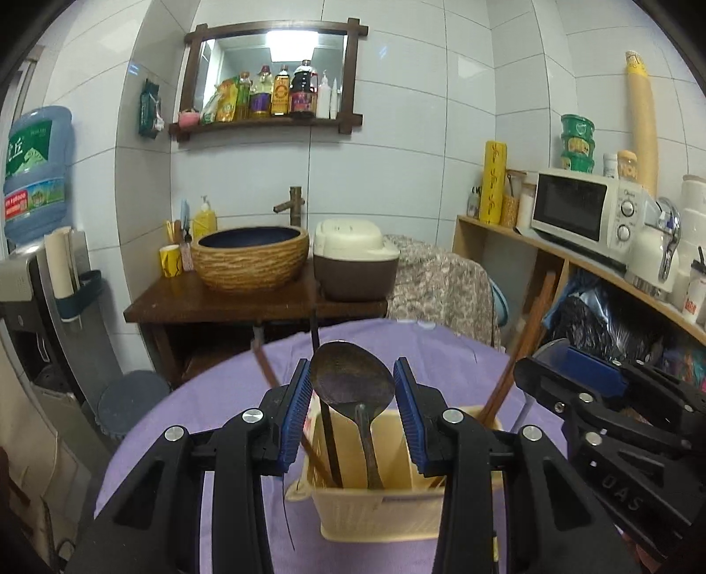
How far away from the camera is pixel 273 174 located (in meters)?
0.96

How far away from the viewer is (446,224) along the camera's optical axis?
1197 millimetres

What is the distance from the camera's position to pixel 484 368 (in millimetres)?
455

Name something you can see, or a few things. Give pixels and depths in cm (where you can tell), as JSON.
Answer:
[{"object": "woven basin", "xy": [252, 256], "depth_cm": 65.1}, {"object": "dark wooden counter", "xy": [177, 309], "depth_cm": 62.8}, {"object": "water dispenser", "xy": [35, 177]}, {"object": "purple cloth", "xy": [199, 398], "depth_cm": 35.6}, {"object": "dark metal spoon", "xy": [351, 380], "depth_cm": 11.9}, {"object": "rice cooker", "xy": [353, 261], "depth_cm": 64.3}]

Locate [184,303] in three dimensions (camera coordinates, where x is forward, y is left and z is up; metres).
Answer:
(0.660, 0.480, -0.020)

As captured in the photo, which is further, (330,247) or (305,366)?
(330,247)

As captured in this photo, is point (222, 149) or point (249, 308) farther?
point (222, 149)

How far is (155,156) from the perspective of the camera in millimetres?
690

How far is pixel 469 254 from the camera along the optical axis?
1.26m

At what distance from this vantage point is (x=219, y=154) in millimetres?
869

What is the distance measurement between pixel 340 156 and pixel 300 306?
2.156ft

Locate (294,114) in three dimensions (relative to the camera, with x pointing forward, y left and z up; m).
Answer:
(0.785, 0.208, 0.643)

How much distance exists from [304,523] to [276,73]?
123.3 centimetres

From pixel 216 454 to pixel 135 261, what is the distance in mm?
904

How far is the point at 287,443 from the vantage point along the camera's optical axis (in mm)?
74

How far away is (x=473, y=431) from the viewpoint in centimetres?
6.8

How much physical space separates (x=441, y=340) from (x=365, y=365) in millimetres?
442

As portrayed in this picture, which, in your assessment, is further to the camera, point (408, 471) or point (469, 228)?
point (469, 228)
